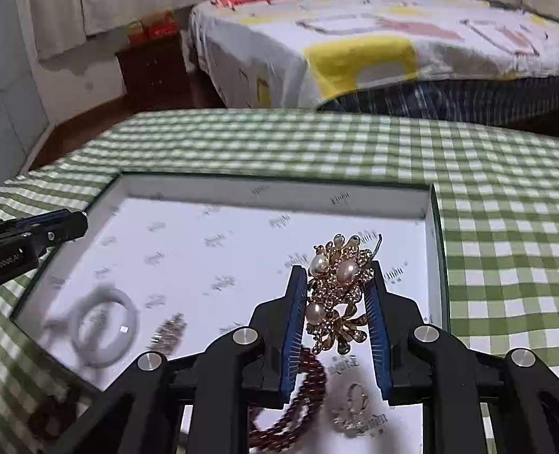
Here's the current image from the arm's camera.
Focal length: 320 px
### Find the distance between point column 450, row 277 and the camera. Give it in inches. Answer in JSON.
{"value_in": 8.2}

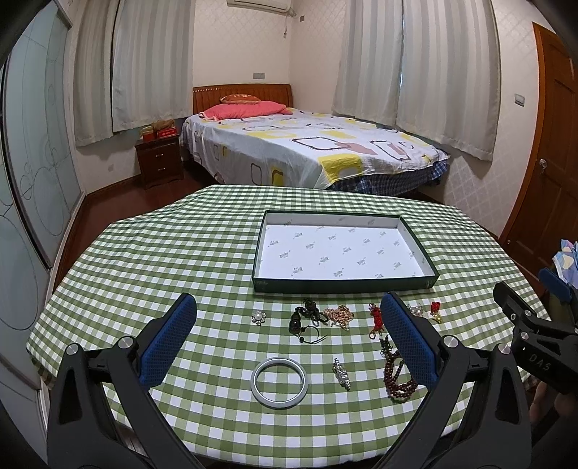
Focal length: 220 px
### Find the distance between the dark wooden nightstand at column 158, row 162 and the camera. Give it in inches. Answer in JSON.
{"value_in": 71.9}

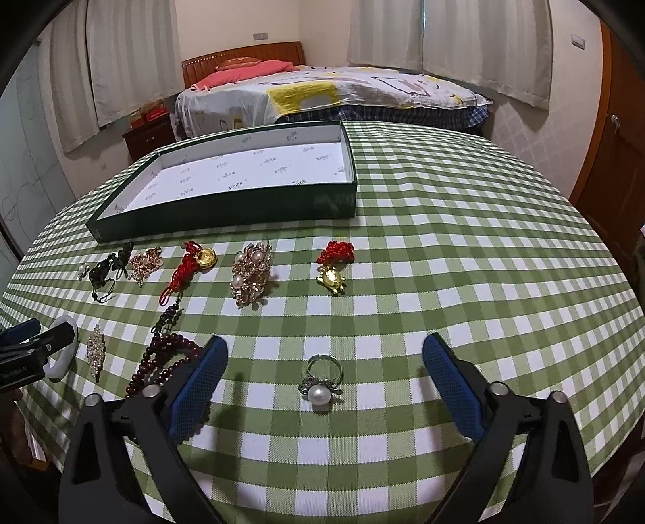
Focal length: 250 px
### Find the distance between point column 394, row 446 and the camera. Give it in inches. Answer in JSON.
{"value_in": 3.7}

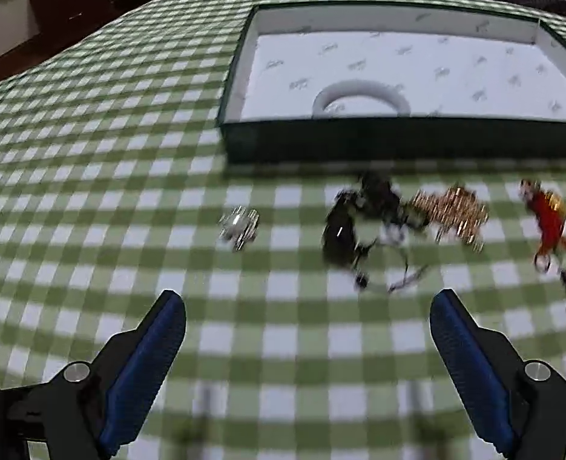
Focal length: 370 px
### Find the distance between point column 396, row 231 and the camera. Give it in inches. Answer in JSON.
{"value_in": 7.5}

